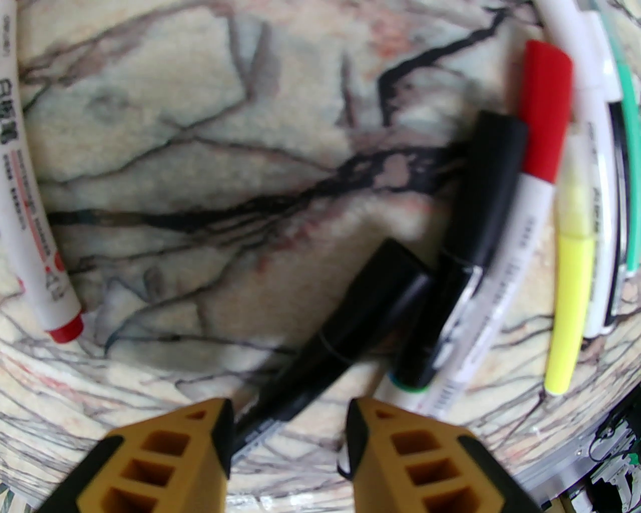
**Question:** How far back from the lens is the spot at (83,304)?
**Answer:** Approximately 8.9 centimeters.

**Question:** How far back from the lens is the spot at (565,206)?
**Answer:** Approximately 7.7 centimeters.

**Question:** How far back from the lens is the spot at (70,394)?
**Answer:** Approximately 10.8 centimeters.

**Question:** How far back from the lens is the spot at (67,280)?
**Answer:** Approximately 7.9 centimeters.

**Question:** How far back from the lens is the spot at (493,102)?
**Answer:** Approximately 7.1 centimeters.

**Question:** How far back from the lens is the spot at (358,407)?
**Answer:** Approximately 8.0 centimeters.

